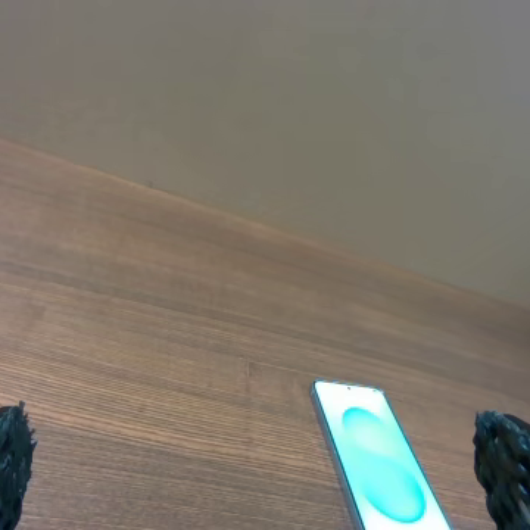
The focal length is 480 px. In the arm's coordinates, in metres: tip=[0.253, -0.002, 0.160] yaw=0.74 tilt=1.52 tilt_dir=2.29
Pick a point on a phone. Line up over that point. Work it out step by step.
Phone: at (387, 490)
Spot straight below the gripper: below the image
Error right in the image ≈ 0.159 m
Error up in the image ≈ 0.145 m
Image right, in the arm's axes = (cos(yaw), sin(yaw)) = (cos(0.74), sin(0.74)) = (0.738, 0.674)
Image up, in the arm's axes = (-sin(yaw), cos(yaw)) = (-0.674, 0.738)
Move = error right * image right + error up * image up = 0.159 * (0.738, 0.674) + 0.145 * (-0.674, 0.738) = (0.020, 0.214) m
Target = tip + move = (0.253, -0.002) + (0.020, 0.214) = (0.273, 0.212) m
Length of the move = sqrt(0.020^2 + 0.214^2) = 0.215 m
Lined up already (within 0.02 m)? 0.215 >= 0.02, so no
